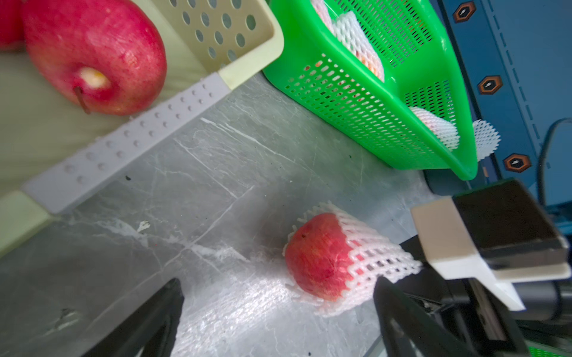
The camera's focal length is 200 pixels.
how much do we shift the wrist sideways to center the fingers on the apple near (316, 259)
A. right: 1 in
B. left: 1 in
A.
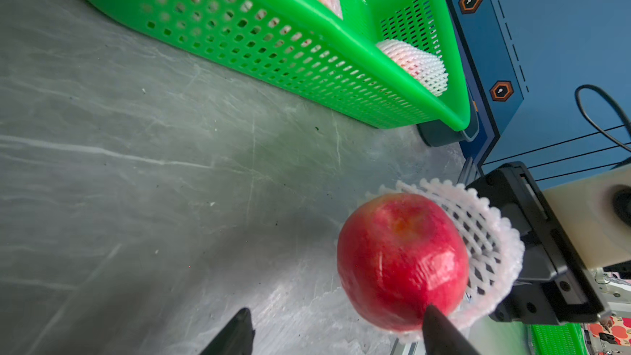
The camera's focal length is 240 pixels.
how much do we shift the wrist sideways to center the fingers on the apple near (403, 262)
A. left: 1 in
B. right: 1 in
B.
